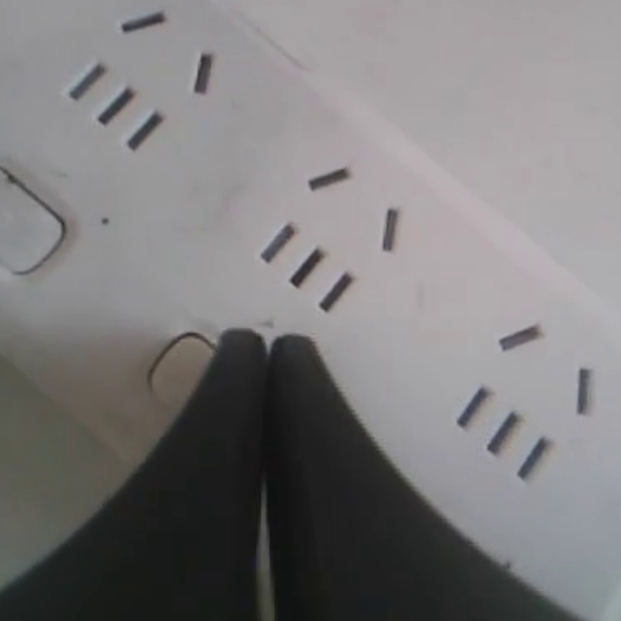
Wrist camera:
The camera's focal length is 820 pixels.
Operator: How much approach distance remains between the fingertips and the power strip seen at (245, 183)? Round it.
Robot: 2 cm
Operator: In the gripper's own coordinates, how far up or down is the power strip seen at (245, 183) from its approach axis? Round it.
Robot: up: 3 cm
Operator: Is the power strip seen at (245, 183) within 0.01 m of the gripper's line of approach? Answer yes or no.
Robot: no
